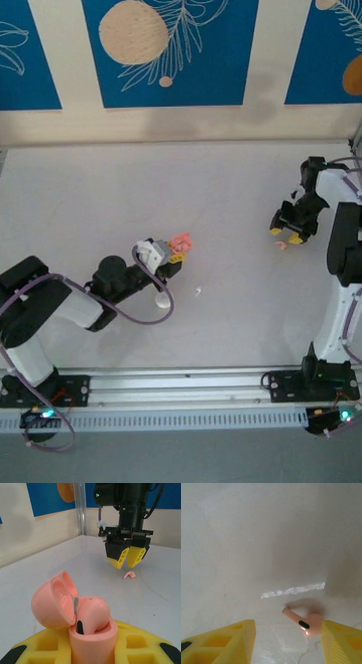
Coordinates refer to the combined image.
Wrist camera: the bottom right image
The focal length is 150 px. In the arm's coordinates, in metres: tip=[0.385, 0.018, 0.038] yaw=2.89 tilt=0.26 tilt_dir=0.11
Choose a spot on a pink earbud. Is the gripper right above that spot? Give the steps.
Pink earbud: at (306, 623)
Spot straight below the gripper: (295, 602)
Gap right in the picture: about 0.010 m
Gap up in the picture: about -0.007 m
Picture right, in the arm's axes = (cos(yaw), sin(yaw)) = (cos(2.89), sin(2.89)) = (-0.969, 0.249)
Picture up, in the arm's axes = (-sin(yaw), cos(yaw)) = (-0.249, -0.969)
Move = gap right * picture right + gap up * picture up = 0.010 * (-0.969, 0.249) + (-0.007) * (-0.249, -0.969) = (-0.008, 0.009) m
New position = tip + move = (0.385, 0.018) + (-0.008, 0.009) = (0.377, 0.027) m
Length of the move = sqrt((-0.008)^2 + 0.009^2) = 0.012 m
Lined up (within 0.02 m)? 0.012 < 0.02, so yes
